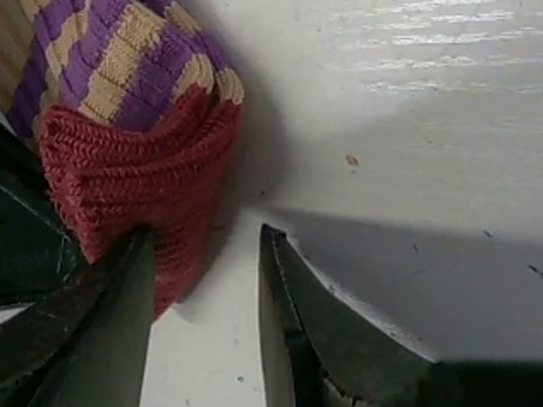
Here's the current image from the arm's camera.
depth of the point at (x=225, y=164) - 6 inches.
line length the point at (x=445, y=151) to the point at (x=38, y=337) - 3 inches.
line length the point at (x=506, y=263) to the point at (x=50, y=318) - 3 inches.
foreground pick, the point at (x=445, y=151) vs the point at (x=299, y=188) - The point at (x=445, y=151).
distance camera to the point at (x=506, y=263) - 5 inches.
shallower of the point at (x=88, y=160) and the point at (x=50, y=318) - The point at (x=50, y=318).
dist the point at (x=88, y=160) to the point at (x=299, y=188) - 2 inches.
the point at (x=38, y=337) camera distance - 3 inches.
